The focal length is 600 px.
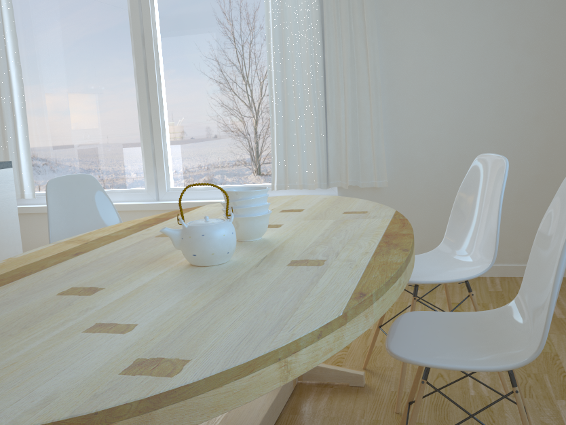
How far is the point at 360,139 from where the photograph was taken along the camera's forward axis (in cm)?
385

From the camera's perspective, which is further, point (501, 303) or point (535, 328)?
point (501, 303)

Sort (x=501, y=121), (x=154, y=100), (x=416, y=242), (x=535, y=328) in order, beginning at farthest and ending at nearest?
(x=154, y=100) > (x=416, y=242) > (x=501, y=121) > (x=535, y=328)

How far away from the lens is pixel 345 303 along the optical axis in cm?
117

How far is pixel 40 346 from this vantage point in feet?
3.45

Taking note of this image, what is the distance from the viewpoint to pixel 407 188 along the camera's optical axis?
3899mm

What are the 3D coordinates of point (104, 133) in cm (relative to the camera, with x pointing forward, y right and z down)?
(453, -134, -60)

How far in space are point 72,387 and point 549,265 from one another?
125cm

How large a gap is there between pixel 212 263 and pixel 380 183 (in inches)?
97.3

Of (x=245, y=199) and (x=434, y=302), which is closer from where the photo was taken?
(x=245, y=199)

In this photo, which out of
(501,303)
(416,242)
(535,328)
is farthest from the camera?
(416,242)

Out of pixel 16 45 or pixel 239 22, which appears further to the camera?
pixel 16 45

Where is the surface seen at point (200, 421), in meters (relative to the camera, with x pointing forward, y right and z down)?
(0.88, -0.12, 0.30)

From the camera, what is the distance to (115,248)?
1.86 metres

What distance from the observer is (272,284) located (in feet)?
4.40

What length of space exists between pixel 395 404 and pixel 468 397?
30 cm

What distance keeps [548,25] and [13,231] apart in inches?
132

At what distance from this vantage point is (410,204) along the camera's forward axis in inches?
154

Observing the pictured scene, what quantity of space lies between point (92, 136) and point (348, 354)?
9.12 ft

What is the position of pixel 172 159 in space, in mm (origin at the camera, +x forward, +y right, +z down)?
(4413, -814, -387)

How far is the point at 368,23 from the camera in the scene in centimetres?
372

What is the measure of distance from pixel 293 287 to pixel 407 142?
2735mm

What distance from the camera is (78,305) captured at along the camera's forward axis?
4.19 ft
